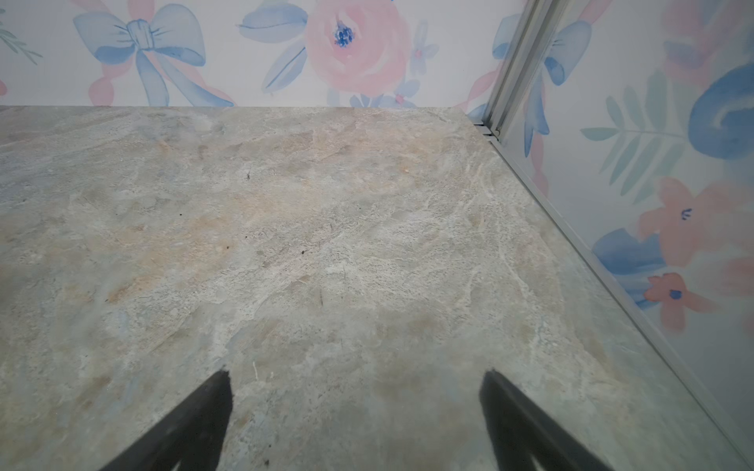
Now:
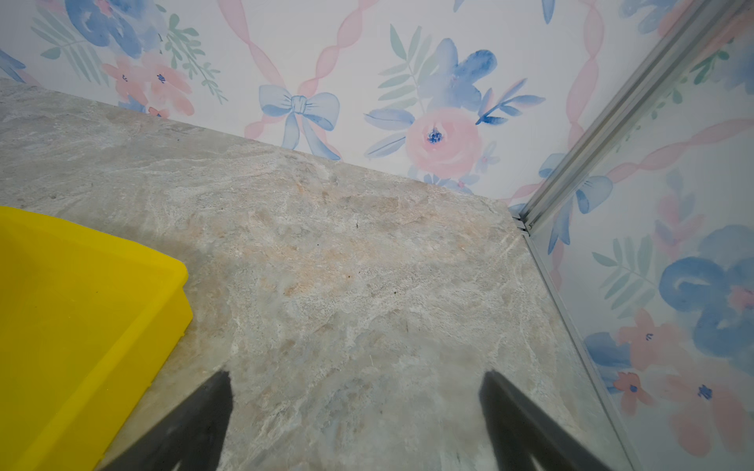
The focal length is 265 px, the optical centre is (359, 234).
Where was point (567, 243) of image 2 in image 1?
[546, 132]
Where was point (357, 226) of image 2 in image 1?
[249, 177]
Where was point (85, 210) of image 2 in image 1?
out of view
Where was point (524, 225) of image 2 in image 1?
[490, 130]
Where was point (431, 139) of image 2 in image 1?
[340, 41]
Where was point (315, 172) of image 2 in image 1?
[191, 125]
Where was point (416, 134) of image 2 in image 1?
[317, 38]
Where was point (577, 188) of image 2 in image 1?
[545, 56]
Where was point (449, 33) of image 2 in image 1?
out of view
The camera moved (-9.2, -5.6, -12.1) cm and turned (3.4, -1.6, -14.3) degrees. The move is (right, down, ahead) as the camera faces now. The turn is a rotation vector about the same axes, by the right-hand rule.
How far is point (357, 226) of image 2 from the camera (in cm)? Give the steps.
In image 1: (249, 177)
Lens distortion: small
Without the rotation = (249, 177) rotated by (-3.4, 1.6, 14.3) degrees = (274, 170)
Shift in x = 274 - 357 = -83 px
Pixels from centre = 274 - 359 = -85 px
Depth = (focal length * move right - pixels from centre * move ahead) / shift = (265 * (-9.2) - (-85) * (-12.1)) / (-83) = (-2438 - 1028.5) / (-83) = -3466.5 / (-83) = 41.8 cm
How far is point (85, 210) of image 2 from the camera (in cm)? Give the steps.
In image 1: out of view, so can't triangulate
Depth by eye: about 32.6 cm
